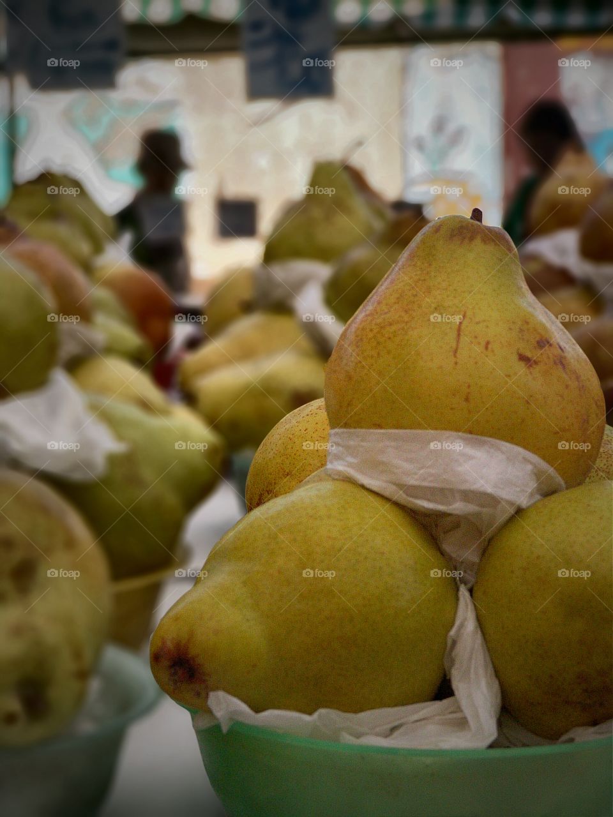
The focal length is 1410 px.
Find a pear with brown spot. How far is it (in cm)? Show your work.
Pixel: (467, 352)
Opposite edges: (366, 300), (604, 423)
Size in the image = √((604 − 366)² + (423 − 300)²) = 268 px
Real size ≈ 9.0 cm
Distance = focal length × real size / size in the image = 1410 × 9.0 / 268 = 47.4 cm
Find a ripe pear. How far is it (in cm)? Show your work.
Pixel: (312, 609)
Opposite edges: (151, 651), (449, 577)
Size in the image = √((449 − 151)² + (651 − 577)²) = 307 px
Real size ≈ 9.8 cm
Distance = focal length × real size / size in the image = 1410 × 9.8 / 307 = 45.0 cm
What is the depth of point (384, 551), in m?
0.453
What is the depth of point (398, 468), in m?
0.467
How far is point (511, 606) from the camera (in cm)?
45.0
